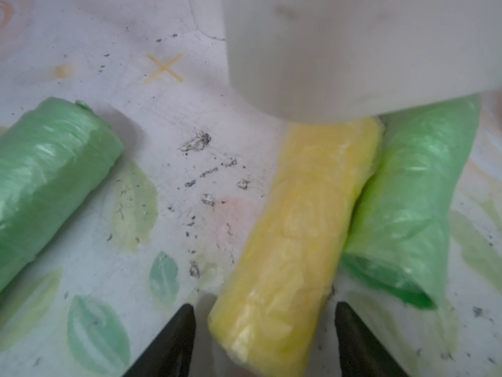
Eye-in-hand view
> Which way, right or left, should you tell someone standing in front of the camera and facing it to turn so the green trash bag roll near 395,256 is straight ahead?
left
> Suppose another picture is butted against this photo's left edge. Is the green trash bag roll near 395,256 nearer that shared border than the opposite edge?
no
